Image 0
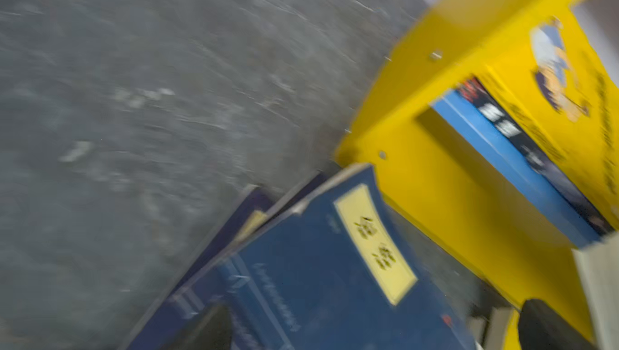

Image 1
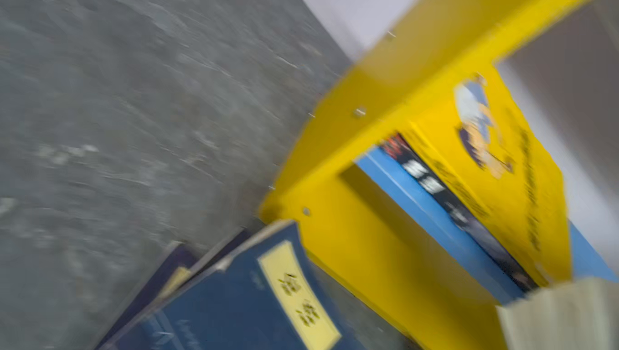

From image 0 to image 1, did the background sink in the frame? yes
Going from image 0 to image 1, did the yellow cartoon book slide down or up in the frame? down
